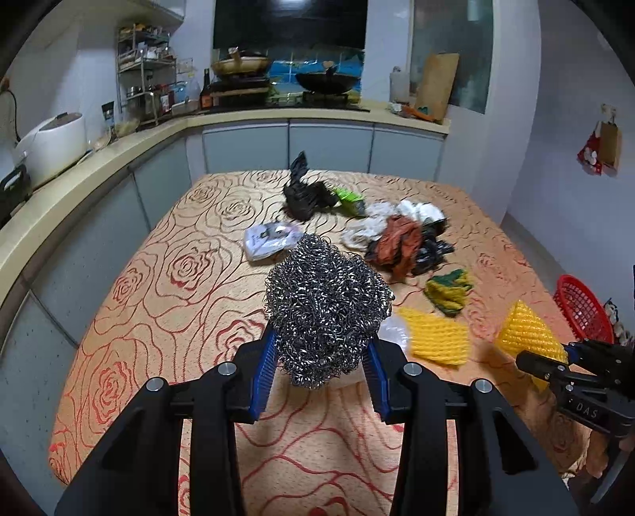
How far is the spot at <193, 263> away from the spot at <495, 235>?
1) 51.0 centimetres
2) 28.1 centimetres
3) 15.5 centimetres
1
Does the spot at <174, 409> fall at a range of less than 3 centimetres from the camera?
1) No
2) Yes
1
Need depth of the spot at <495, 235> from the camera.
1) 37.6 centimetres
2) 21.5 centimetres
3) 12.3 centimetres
1
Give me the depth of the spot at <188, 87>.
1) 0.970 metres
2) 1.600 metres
1
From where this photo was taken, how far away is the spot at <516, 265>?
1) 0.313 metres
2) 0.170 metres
1
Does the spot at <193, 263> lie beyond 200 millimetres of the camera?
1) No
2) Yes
2
